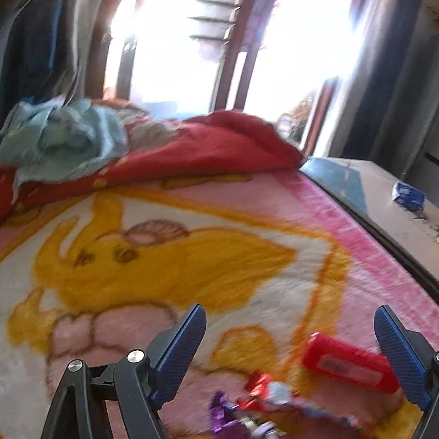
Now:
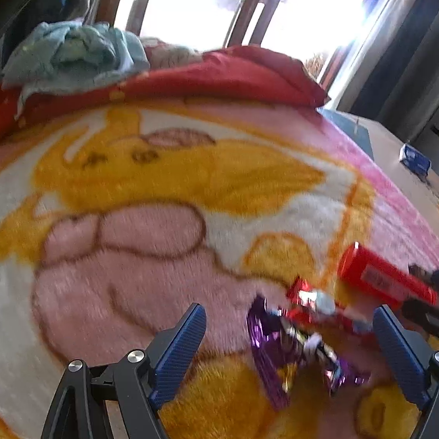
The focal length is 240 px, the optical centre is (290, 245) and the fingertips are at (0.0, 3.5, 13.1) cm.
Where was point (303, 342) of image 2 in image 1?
[252, 429]
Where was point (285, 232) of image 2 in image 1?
[250, 326]
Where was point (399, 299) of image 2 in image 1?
[359, 378]
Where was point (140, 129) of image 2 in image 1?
[122, 223]
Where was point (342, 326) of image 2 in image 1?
[297, 413]
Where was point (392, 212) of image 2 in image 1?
[370, 277]
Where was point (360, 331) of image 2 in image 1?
[314, 416]
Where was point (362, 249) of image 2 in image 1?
[320, 338]
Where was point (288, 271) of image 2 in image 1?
[251, 363]
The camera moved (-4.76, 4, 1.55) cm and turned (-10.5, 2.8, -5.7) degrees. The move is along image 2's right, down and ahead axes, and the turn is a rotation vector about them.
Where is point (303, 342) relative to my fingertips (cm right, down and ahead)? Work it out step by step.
In image 1: (252, 429)
Lens distortion: too large to triangulate
Estimated depth ~ 12.2 cm
Right of the camera ~ 0.7 cm
Down from the camera ~ 5.2 cm
Offset = (right, down, depth) - fingertips = (0.7, 5.2, 12.2) - (0.0, 3.5, 13.1) = (0.7, 1.7, -0.9) cm
Between the fingers? maybe
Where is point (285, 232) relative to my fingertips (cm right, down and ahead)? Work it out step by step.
In image 1: (250, 326)
Lens distortion: small
With the camera's turn undone = (250, 326) rotated by (10.5, -2.8, 5.7) degrees = (234, 275)
Disparity in x = 234 - 285 = -51 px
Pixels from centre = 234 - 290 = -56 px
Depth = (focal length * move right - pixels from centre * move ahead) / disparity = (240 * (-4.76) - (-56) * 1.55) / (-51) = (-1142.4 - (-86.8)) / (-51) = -1055.6 / (-51) = 20.7 cm
Right of the camera = (x - centre x) * depth / focal length = (285 - 290) * 20.7 / 240 = -0.4 cm
Down from the camera = (y - centre y) * depth / focal length = (232 - 245) * 20.7 / 240 = -1.1 cm
Offset = (right, down, depth) - fingertips = (-0.4, -1.1, 20.7) - (0.0, 3.5, 13.1) = (-0.4, -4.6, 7.6) cm
Between the fingers? no
